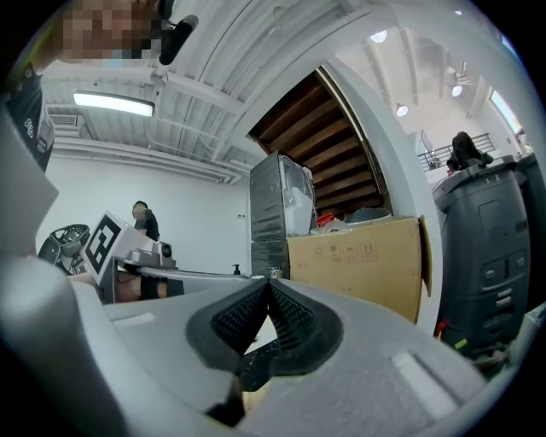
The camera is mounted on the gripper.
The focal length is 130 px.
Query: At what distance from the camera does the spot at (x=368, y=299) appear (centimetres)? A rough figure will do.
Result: Roughly 33 cm.
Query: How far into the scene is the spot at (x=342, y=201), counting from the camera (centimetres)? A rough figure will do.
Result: The depth is 207 cm.
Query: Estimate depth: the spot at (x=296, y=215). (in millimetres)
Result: It's about 1037 mm away.
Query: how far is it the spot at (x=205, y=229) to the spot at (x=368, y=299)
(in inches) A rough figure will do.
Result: Around 101 in, point to point.
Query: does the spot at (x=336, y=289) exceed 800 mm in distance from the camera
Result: no
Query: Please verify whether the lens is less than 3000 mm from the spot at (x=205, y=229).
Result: yes
